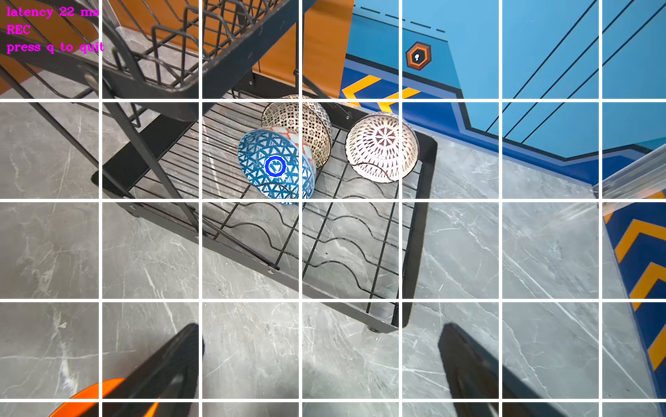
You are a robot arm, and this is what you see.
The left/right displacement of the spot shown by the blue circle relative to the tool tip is 0.070m to the left.
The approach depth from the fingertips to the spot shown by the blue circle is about 0.238m.
